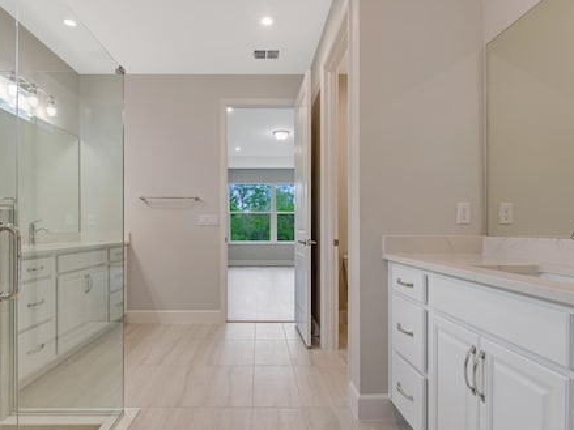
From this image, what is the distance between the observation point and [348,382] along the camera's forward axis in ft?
7.46

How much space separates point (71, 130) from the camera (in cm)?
219

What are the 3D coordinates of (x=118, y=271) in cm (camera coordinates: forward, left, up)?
(246, 115, -38)

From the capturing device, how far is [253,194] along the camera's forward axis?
10.6 m

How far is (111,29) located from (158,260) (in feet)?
7.11

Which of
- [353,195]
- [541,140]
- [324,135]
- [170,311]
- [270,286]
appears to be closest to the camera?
[541,140]

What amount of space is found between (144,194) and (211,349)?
1.83 meters

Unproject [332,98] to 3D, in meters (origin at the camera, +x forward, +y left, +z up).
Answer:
(3.11, -0.35, 0.92)

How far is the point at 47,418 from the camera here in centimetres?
155

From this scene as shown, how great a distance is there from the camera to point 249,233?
415 inches

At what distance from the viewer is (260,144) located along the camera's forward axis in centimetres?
811

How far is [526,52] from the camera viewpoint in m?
1.88

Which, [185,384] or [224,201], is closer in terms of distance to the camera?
[185,384]

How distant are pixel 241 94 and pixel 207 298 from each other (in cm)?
219

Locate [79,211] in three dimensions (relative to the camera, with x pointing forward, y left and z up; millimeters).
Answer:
(2189, 1260, 22)

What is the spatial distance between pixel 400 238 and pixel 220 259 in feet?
7.69

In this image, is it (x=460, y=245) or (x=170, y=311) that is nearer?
(x=460, y=245)

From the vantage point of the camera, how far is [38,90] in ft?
6.28

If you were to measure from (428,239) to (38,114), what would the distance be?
2180 mm

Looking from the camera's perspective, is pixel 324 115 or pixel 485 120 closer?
pixel 485 120

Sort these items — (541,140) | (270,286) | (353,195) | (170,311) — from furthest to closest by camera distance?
(270,286) → (170,311) → (353,195) → (541,140)

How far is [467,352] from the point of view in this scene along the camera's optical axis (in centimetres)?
126

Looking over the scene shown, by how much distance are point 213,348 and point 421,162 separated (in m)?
2.16
